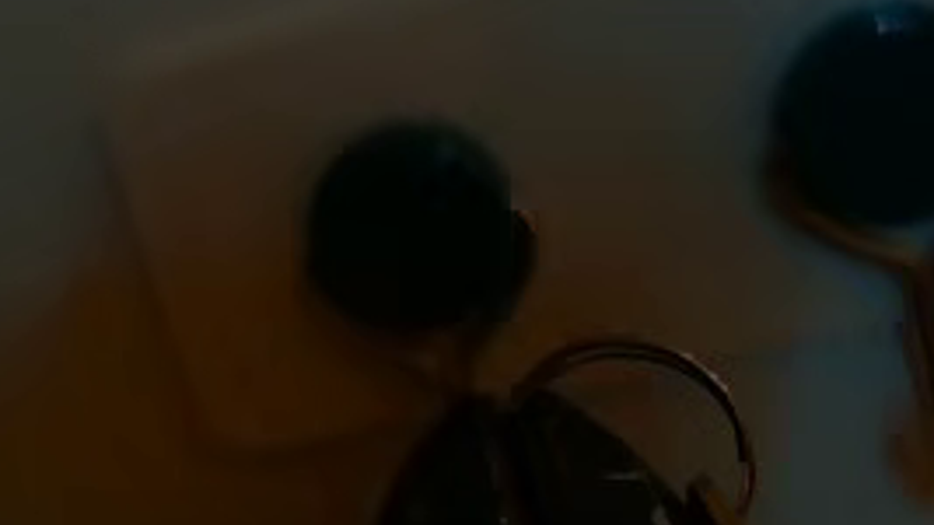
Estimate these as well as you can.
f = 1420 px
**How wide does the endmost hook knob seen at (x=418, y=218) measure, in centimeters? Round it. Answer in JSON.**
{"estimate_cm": 2}

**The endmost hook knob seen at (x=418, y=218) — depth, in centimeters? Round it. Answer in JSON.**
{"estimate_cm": 14}

